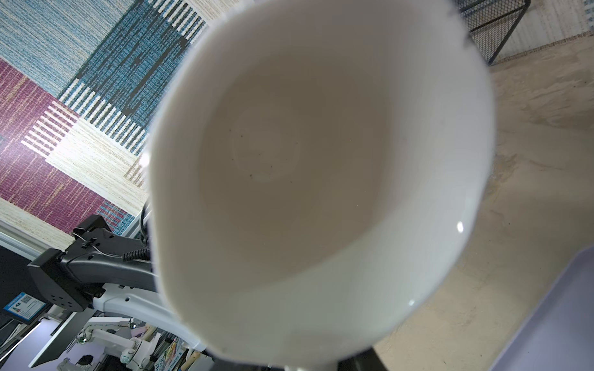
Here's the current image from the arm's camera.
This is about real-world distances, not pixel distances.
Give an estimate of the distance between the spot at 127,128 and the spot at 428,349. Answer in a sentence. The direct distance between the spot at 127,128 and the spot at 428,349 works out to 78.4 cm.
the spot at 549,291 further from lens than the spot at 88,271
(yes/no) no
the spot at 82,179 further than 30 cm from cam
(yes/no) yes
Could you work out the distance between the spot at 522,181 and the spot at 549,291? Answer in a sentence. Measured in 3D, the distance from the spot at 522,181 to the spot at 549,291 is 14.3 cm.
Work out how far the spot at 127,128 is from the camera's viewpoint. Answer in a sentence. Along the camera's viewing axis, the spot at 127,128 is 59.8 cm out.
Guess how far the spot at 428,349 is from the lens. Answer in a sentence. The photo places the spot at 428,349 at a depth of 26.4 cm.
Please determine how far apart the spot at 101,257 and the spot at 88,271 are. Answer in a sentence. As the crow flies, the spot at 101,257 to the spot at 88,271 is 2.9 cm.
